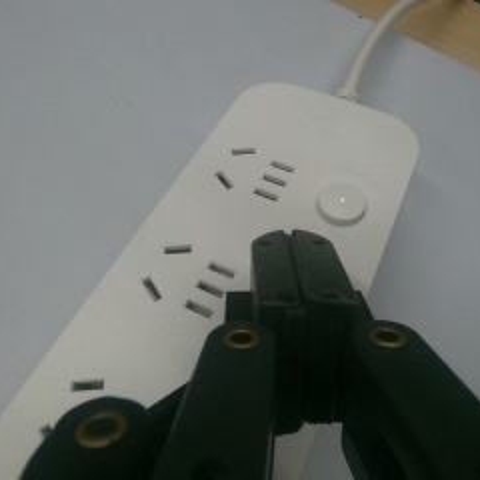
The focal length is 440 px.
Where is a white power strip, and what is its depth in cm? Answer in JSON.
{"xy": [303, 165], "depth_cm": 14.0}
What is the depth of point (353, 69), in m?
0.19
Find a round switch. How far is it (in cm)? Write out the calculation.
Pixel: (341, 197)
Opposite edges: (319, 205), (365, 205)
Apparent size = 365 - 319 = 46 px
Physical size ~ 1.4 cm
Distance = focal length * physical size / apparent size = 440 * 1.4 / 46 = 13.4 cm
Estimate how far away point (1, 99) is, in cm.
20.6
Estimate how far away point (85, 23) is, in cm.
24.0
